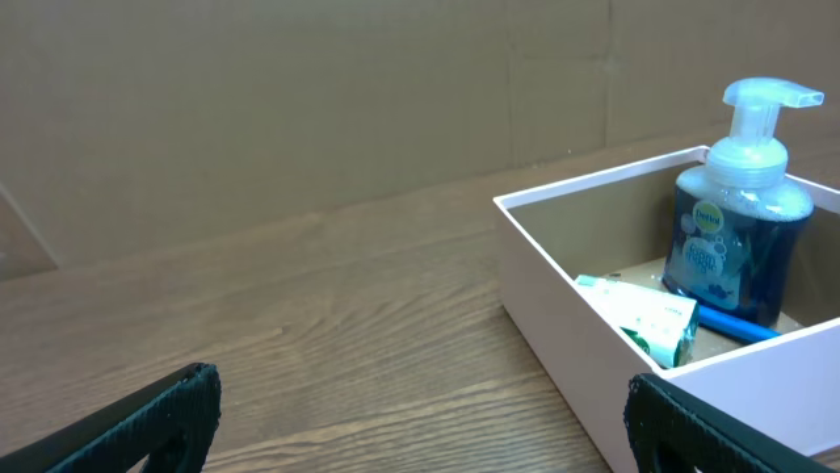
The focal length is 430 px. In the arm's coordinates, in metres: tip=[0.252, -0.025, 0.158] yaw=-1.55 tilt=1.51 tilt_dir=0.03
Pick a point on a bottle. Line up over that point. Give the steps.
Bottle: at (742, 209)
Where the gripper would land: below the image
Error right in the image ≈ 0.198 m
Error up in the image ≈ 0.179 m
Image right, in the arm's axes = (cos(yaw), sin(yaw)) = (cos(-1.55), sin(-1.55)) = (0.021, -1.000)
Image up, in the arm's axes = (-sin(yaw), cos(yaw)) = (1.000, 0.021)
Move = error right * image right + error up * image up = 0.198 * (0.021, -1.000) + 0.179 * (1.000, 0.021) = (0.183, -0.194) m
New position = tip + move = (0.252, -0.025) + (0.183, -0.194) = (0.435, -0.219) m
Distance to move = sqrt(0.183^2 + (-0.194)^2) = 0.267 m
Lined up to begin with (within 0.02 m)? 0.267 >= 0.02, so no
